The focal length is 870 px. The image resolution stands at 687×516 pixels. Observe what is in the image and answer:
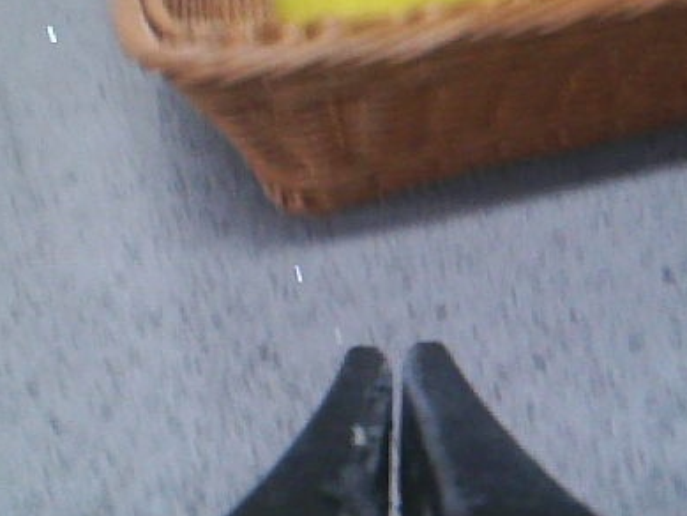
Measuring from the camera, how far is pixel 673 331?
203mm

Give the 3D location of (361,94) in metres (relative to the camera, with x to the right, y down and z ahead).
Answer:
(0.004, -0.041, 0.214)

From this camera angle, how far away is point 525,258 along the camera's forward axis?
0.23 meters

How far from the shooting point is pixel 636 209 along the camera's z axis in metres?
0.24

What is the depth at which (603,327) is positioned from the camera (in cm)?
20.6

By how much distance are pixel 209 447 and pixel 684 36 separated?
0.537 ft

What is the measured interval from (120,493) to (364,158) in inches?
4.21

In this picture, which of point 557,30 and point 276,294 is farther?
point 276,294

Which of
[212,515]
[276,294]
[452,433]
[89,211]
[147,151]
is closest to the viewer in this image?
[452,433]

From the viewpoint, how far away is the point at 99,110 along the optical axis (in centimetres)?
34.0

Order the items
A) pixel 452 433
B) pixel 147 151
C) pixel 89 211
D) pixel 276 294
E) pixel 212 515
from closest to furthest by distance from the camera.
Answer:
pixel 452 433, pixel 212 515, pixel 276 294, pixel 89 211, pixel 147 151

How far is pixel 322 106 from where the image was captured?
21.5cm

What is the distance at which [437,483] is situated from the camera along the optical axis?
79mm

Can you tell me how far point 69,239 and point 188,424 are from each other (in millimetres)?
94

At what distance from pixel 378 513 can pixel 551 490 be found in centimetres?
1.6

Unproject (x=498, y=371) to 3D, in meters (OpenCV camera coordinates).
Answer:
(0.035, 0.026, 0.199)

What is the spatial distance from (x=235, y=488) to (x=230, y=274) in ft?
0.24

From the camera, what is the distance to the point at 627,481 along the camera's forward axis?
0.558 ft

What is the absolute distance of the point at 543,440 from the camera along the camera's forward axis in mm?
181

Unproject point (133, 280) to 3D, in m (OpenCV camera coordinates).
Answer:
(-0.058, 0.006, 0.245)

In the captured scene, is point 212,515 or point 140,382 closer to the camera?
point 212,515

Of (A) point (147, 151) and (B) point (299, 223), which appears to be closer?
(B) point (299, 223)

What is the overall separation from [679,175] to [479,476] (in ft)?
0.66
